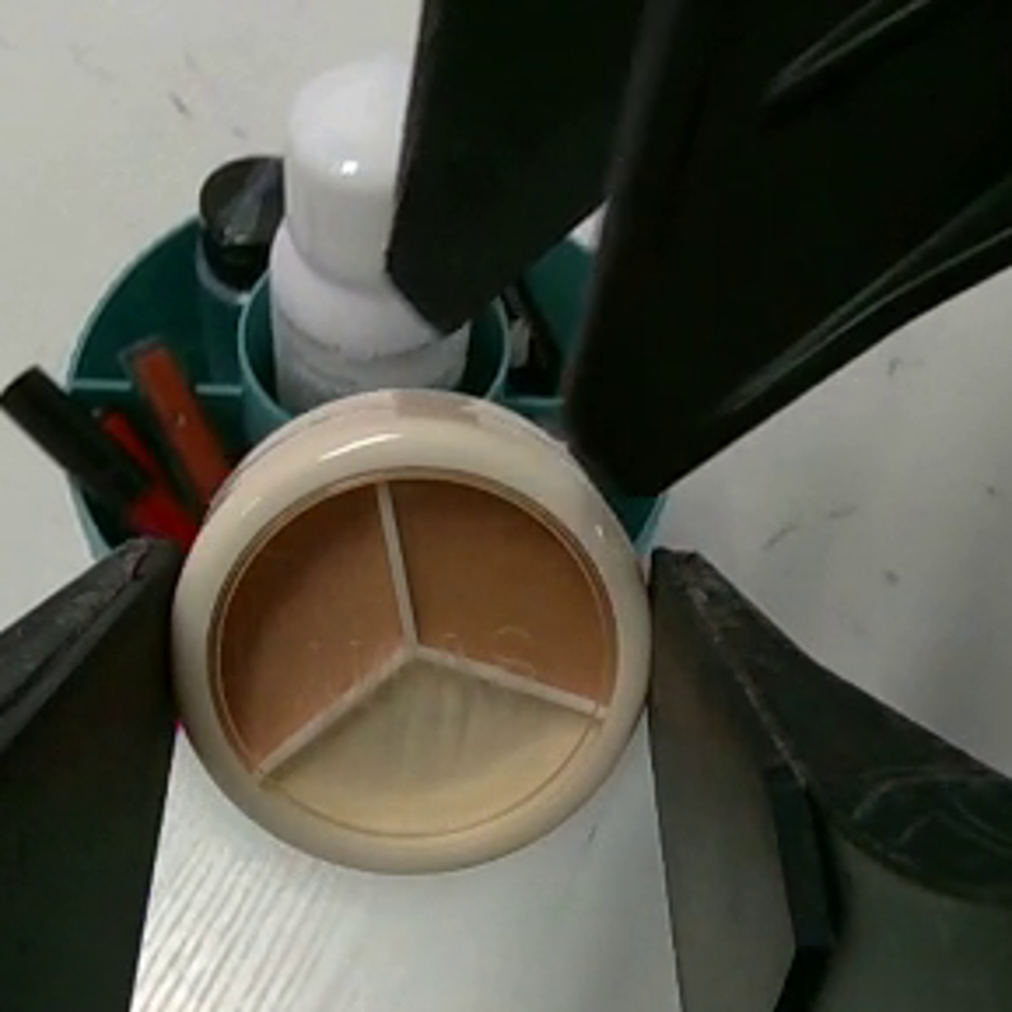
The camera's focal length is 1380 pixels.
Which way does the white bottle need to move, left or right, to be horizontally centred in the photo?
Right.
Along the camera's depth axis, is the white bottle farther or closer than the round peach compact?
Farther.
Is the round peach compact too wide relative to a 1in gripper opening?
Yes.
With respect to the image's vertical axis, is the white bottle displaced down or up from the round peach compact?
Up.
